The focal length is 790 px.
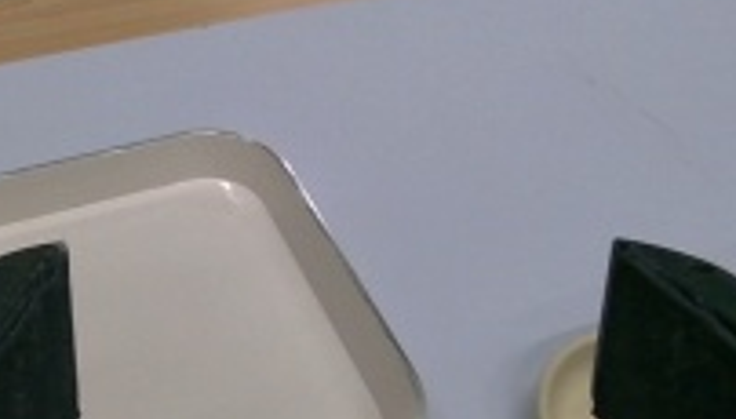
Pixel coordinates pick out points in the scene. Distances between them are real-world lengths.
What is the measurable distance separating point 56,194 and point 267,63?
0.400 ft

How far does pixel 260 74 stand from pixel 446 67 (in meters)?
0.085

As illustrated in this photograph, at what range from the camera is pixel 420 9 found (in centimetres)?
40.4

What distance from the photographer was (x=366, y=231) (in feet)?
0.958

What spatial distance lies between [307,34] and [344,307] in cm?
17.0

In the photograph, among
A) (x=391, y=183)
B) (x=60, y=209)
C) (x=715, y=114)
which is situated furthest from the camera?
(x=715, y=114)

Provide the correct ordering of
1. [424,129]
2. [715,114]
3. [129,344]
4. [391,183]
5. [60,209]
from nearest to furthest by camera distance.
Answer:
[129,344] → [60,209] → [391,183] → [424,129] → [715,114]

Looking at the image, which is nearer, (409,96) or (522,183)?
(522,183)

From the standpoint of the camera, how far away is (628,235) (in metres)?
0.308

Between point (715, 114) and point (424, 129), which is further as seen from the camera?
point (715, 114)

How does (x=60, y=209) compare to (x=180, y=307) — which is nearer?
(x=180, y=307)

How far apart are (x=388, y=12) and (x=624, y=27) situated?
0.115 meters

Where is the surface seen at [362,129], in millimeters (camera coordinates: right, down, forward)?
(-4, -33, 333)

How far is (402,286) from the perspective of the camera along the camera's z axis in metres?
0.276

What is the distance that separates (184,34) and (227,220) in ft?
0.401

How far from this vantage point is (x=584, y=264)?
0.294 m

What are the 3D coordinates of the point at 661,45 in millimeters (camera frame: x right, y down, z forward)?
(137, -77, 403)

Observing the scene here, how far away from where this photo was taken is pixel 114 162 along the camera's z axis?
0.925 ft

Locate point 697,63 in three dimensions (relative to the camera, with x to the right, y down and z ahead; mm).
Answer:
(150, -67, 394)

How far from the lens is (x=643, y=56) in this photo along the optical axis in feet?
1.294

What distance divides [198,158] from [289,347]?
0.088 m

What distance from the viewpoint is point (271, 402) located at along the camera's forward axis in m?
0.235

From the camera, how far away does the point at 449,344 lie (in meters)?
0.261
